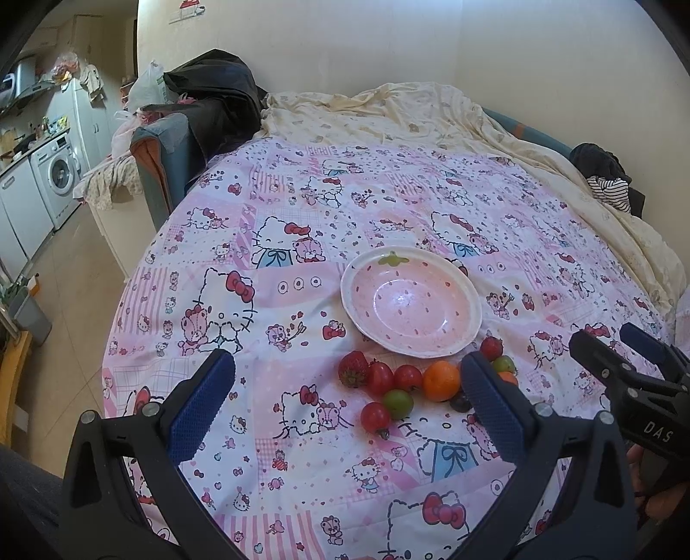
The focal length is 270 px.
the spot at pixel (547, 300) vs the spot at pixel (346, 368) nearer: the spot at pixel (346, 368)
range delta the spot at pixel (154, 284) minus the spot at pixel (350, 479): 119 millimeters
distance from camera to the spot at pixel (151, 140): 335 millimeters
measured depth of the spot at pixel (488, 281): 381 millimeters
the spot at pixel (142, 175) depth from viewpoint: 380 millimeters
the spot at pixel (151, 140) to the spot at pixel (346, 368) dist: 495 millimeters
